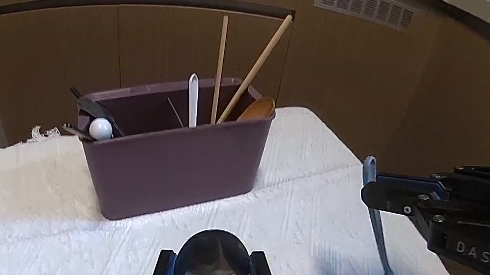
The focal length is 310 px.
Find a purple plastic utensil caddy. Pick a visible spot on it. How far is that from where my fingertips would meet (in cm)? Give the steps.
Where the fingertips would meet: pixel (212, 260), depth ≈ 13.1 cm
Purple plastic utensil caddy: pixel (165, 166), depth ≈ 28.8 cm
Forward = object depth - fingertip depth = 28.8 - 13.1 = 15.7 cm
Right of the fingertips ≈ -4.4 cm
Down from the fingertips ≈ -4.8 cm
Total distance = √(forward² + right² + down²) = √(15.7² + (-4.4)² + (-4.8)²) = 17.0 cm
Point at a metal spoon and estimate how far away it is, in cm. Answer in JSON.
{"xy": [213, 263], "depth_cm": 11.2}
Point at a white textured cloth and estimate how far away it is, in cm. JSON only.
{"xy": [26, 254], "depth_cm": 26.7}
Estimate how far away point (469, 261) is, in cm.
10.9
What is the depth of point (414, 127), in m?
0.774
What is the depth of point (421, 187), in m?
0.175
